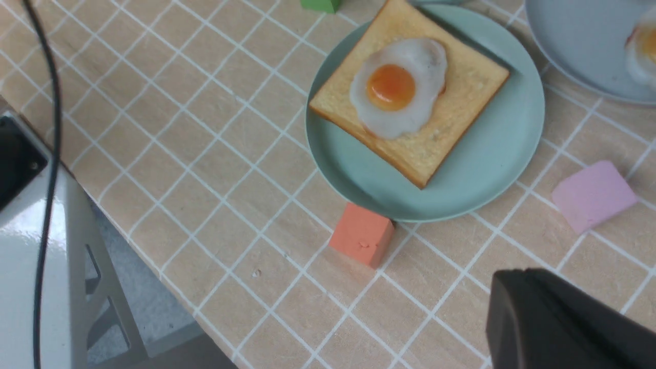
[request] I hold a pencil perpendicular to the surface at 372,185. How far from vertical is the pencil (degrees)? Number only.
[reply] 2
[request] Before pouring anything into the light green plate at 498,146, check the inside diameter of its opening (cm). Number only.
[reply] 17.9
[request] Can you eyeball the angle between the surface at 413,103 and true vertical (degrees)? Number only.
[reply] 75
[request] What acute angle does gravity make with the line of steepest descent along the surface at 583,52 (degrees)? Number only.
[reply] 90
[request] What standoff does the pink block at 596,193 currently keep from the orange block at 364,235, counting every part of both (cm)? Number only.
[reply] 11.4
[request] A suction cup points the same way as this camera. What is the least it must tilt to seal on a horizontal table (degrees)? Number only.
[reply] 22
